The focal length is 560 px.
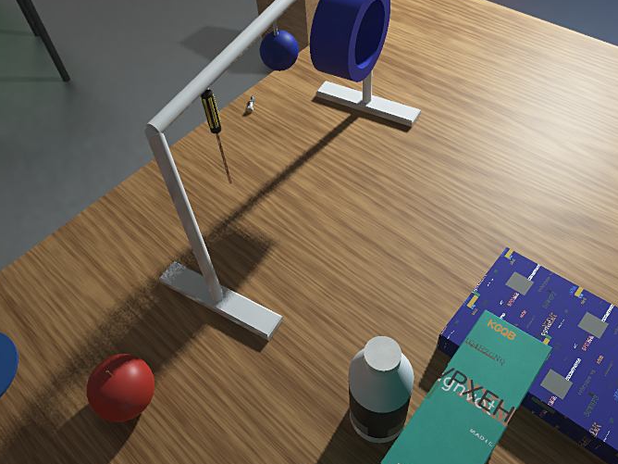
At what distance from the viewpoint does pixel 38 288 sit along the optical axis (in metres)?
0.692

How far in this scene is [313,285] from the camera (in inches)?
26.27

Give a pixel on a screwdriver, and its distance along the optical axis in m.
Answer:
(214, 121), 0.506 m

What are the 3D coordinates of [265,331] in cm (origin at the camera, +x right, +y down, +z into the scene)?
(-4.9, 11.0, 62.3)

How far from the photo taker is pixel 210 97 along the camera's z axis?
485 mm

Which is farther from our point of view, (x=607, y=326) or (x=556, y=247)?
(x=556, y=247)

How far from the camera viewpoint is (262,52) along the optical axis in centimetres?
55.5

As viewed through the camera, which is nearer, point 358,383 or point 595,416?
point 358,383

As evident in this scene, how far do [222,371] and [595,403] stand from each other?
14.52 inches

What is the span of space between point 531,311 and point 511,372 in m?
0.228

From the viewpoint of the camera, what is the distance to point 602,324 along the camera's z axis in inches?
22.82

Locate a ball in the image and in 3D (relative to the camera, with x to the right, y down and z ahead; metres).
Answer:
(278,50), at (-0.030, -0.179, 0.547)

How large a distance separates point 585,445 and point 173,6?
2.281 metres

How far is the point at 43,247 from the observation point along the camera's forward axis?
730mm

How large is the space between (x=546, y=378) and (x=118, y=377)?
41.6 centimetres

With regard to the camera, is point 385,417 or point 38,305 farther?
point 38,305

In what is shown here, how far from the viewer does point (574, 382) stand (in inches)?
21.52

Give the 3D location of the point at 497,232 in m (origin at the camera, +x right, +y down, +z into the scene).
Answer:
(0.230, 0.001, 0.694)

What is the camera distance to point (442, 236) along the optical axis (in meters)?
0.697

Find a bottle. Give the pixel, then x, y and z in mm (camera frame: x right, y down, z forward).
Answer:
[379, 390], at (58, 131, 467)
